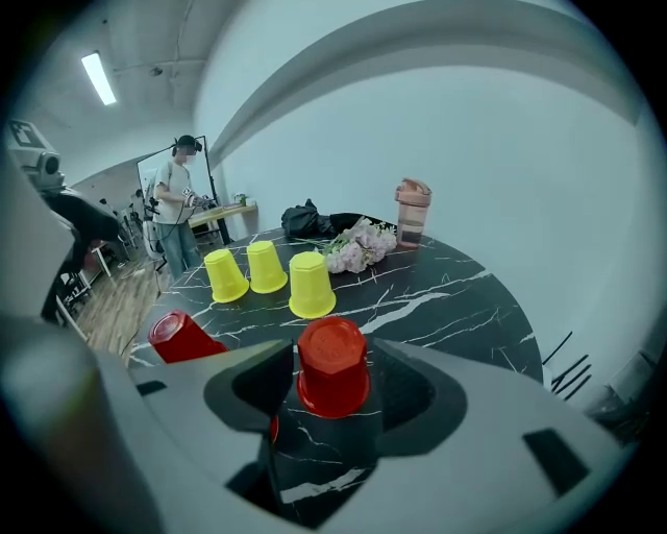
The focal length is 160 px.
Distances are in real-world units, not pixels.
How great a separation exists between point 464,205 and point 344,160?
501mm

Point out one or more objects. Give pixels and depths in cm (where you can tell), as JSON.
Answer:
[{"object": "pink bottle", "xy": [411, 217], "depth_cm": 38.2}, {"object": "person", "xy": [179, 198]}, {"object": "black bag", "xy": [306, 221], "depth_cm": 49.2}]

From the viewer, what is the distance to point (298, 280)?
199 millimetres

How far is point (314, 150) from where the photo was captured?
68.6 centimetres

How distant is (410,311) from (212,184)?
257.7 centimetres

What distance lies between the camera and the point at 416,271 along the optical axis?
0.31 m

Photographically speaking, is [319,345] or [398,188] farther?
[398,188]

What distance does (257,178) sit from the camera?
1.14 meters

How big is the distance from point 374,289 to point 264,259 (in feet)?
0.64

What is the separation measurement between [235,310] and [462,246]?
653 mm

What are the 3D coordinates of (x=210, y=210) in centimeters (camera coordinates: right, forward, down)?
(-119.7, 126.2, -53.5)

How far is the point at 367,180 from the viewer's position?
0.58 meters

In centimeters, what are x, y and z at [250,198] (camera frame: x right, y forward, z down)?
(-78.3, 134.2, -63.5)

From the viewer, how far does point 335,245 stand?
31.3 cm

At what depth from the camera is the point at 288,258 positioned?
38.4cm

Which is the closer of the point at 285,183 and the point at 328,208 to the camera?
the point at 328,208

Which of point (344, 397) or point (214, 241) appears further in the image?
point (214, 241)

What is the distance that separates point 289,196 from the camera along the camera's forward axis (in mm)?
961
